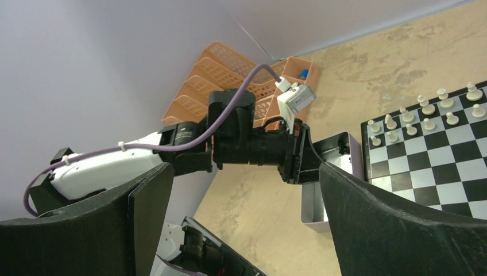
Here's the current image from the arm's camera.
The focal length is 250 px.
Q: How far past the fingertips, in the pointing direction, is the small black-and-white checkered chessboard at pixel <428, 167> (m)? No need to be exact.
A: Roughly 0.14 metres.
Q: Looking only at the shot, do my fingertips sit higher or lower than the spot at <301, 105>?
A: The fingertips are lower in the shot.
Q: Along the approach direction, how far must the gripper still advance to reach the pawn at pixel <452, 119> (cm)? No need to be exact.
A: Close to 20 centimetres.
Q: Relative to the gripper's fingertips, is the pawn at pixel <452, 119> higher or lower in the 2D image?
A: The pawn at pixel <452, 119> is higher in the 2D image.
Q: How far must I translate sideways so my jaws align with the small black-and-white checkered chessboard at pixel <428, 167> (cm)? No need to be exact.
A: 30 centimetres to the right or so.
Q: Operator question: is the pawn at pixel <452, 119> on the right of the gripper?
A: Yes.
